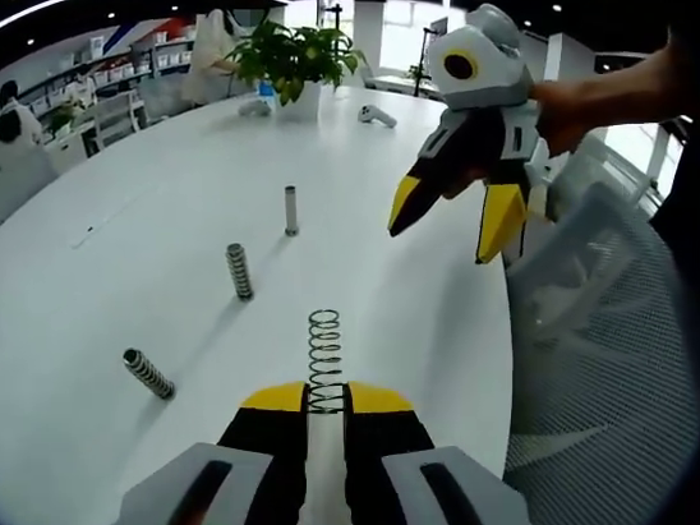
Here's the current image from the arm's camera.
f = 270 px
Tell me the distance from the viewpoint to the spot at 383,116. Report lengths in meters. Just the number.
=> 0.721
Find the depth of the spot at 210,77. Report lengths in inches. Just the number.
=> 42.8
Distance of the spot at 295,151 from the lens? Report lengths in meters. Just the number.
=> 0.517
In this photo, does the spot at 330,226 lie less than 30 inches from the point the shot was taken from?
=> Yes
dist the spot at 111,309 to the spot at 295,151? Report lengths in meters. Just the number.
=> 0.448
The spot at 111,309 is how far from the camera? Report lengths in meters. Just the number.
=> 0.194
